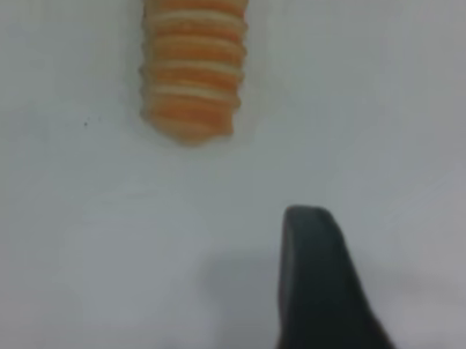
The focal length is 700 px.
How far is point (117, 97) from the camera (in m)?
0.43
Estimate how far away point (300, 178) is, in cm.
42.2
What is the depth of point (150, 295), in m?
0.41
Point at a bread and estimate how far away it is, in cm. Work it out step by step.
Location: (191, 26)
Edges: (142, 25), (246, 27)
Size in pixels = sqrt((246 - 142)**2 + (27 - 25)**2) = 104 px
True size ~ 6.2 cm
Distance = focal length * true size / size in pixels = 700 * 6.2 / 104 = 41.7 cm
